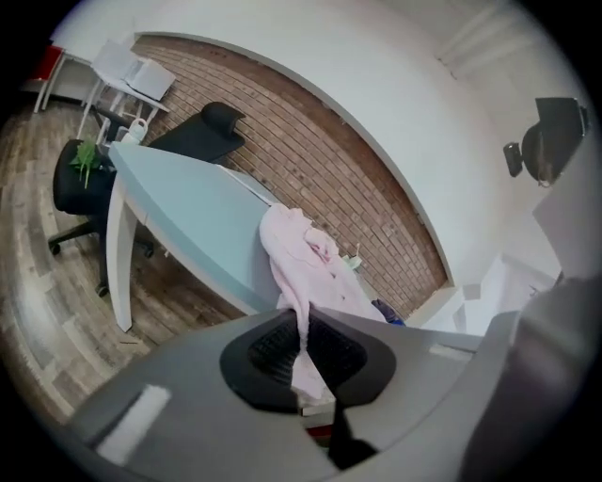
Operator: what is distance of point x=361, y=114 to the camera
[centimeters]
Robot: 61.5 cm
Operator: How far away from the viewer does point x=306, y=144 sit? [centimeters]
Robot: 79.3 cm
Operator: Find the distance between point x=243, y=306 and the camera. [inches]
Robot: 6.0 in
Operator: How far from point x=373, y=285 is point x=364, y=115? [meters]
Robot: 1.255 m
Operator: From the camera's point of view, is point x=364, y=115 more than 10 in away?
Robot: Yes
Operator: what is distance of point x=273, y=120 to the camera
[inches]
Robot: 29.1 in
